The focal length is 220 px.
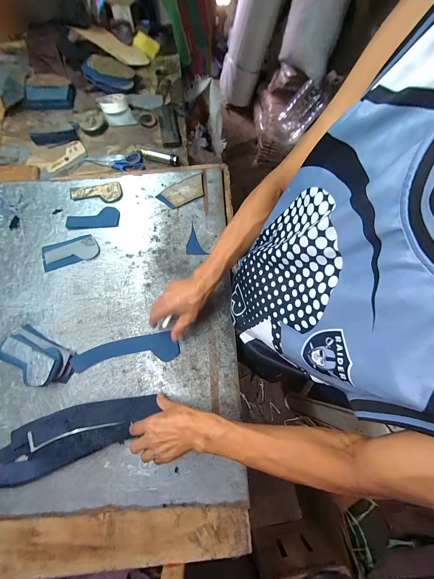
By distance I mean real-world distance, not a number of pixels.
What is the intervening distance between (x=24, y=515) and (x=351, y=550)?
4.166ft

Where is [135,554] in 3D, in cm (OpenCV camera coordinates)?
(-14.7, 47.8, 39.7)

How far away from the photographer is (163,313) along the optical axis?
437mm

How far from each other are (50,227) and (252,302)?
561 millimetres

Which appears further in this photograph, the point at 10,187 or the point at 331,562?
the point at 331,562

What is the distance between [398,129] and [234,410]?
0.480 metres

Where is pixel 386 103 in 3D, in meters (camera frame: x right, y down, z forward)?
(0.132, -0.145, 0.172)

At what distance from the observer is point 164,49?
31.73 inches

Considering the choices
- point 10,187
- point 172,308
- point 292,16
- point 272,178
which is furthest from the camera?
point 292,16

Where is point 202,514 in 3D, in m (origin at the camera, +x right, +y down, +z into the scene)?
(-0.027, 0.425, 0.416)

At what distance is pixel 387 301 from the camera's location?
0.179m

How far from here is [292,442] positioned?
310 mm

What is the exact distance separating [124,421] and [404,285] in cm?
48.5

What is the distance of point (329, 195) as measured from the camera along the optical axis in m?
0.232

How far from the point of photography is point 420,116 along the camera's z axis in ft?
0.513

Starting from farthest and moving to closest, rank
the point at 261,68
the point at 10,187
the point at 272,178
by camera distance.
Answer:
the point at 261,68, the point at 10,187, the point at 272,178

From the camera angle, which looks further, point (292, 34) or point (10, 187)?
point (292, 34)

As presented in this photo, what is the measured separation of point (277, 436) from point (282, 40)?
2.149m

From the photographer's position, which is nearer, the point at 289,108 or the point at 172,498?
the point at 172,498

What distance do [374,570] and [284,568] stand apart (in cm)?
36.0

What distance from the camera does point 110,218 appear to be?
572 mm

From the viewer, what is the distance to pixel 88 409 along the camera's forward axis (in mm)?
422

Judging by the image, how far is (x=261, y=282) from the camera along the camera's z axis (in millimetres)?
353
